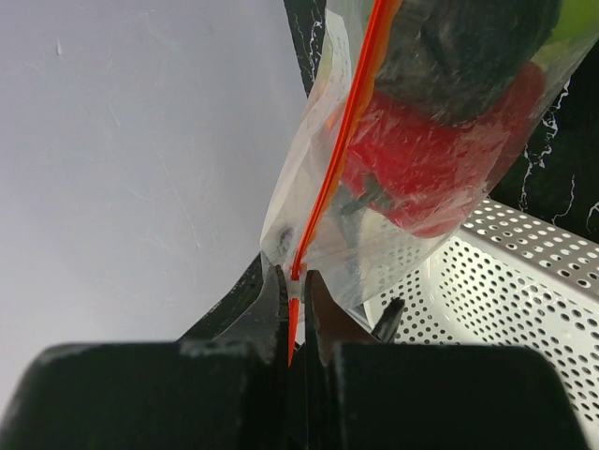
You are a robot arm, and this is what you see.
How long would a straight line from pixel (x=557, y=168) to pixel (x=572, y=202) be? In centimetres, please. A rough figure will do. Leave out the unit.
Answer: 3
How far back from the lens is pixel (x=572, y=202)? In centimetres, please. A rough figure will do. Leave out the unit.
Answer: 27
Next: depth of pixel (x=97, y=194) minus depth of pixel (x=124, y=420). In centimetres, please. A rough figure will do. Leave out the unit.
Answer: 46
